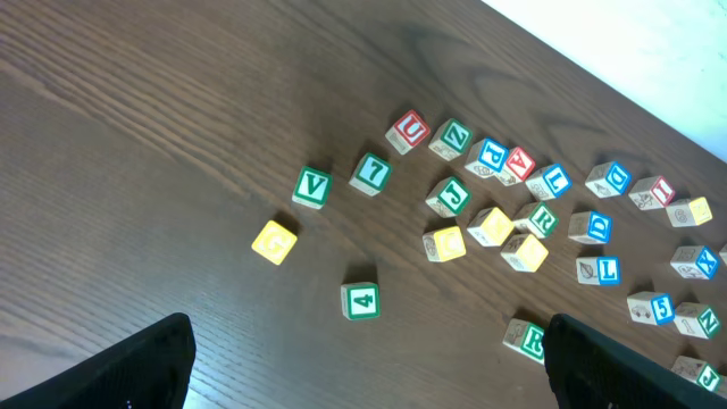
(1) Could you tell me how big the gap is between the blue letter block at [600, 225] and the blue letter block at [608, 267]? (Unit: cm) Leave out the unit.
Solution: 1.5
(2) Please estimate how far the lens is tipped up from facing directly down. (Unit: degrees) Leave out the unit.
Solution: 16
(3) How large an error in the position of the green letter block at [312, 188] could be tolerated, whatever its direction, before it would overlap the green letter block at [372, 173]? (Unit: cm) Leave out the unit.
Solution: 2.0
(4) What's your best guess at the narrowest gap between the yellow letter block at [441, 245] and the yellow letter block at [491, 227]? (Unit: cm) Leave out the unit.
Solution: 2.4
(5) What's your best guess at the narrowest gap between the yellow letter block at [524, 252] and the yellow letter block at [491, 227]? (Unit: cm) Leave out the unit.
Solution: 1.6
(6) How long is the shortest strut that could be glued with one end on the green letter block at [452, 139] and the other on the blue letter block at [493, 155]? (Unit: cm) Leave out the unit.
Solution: 1.4
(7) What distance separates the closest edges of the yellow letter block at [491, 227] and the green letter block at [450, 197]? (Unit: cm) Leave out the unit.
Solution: 2.4
